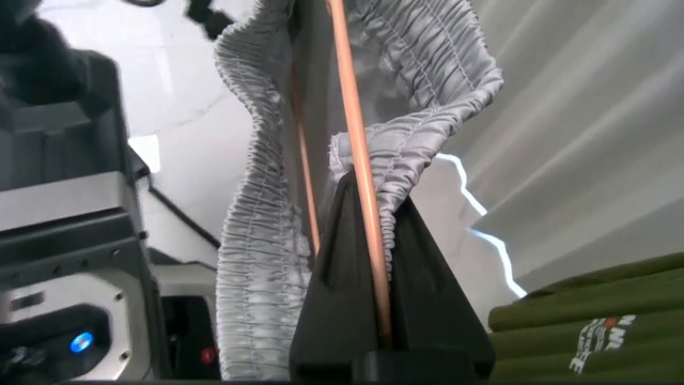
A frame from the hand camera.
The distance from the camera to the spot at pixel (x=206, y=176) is 4.1 feet.
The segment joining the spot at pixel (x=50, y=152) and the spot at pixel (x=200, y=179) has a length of 2.7 feet.
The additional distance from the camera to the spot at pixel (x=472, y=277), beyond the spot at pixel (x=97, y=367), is 3.2 feet.
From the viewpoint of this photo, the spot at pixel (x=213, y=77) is 4.9 feet away.
